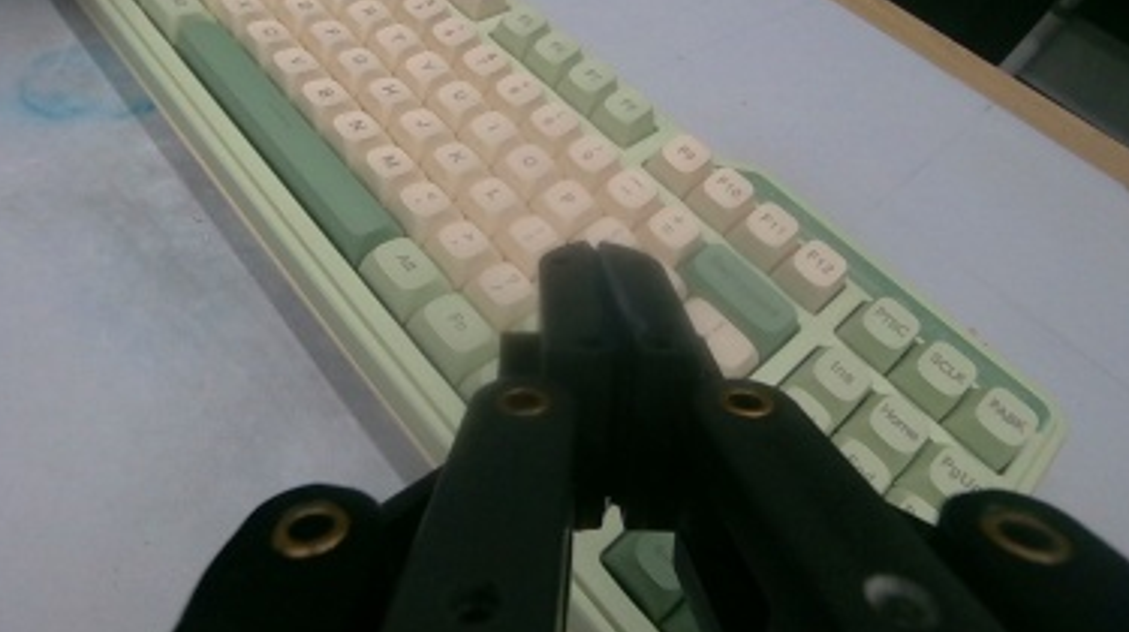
> Does the green space bar have a width above 0.03 m?
no
> the spot where the green space bar at (356, 227) is: what camera-relative move (left/right, up/down, forward/back) gets the keyboard at (419, 139) there?
0.013 m to the left, 0.030 m down and 0.025 m back
